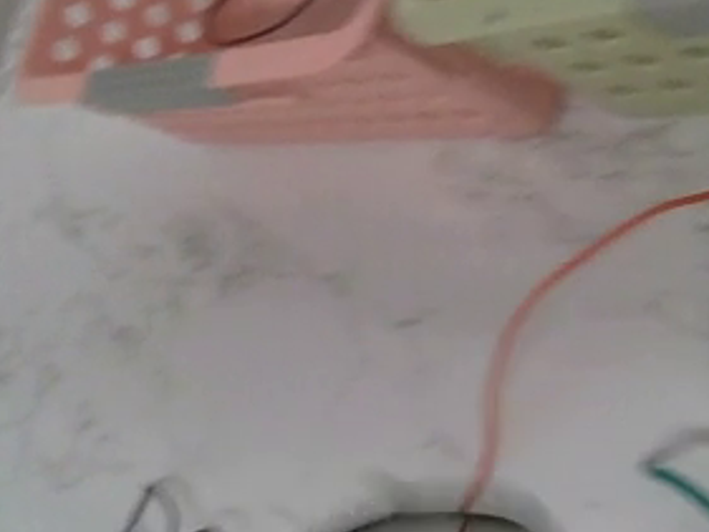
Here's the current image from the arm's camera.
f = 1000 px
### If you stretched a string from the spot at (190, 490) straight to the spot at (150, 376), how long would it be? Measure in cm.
6.1 centimeters

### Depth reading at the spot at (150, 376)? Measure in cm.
41.5 centimeters

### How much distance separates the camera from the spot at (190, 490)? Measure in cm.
37.3 centimeters

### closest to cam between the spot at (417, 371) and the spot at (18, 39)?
the spot at (417, 371)

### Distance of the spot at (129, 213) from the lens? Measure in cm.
46.9 centimeters

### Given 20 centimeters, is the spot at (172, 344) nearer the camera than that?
no

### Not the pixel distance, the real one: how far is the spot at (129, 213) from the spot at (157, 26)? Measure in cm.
9.4 centimeters

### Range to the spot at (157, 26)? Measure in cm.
41.7 centimeters

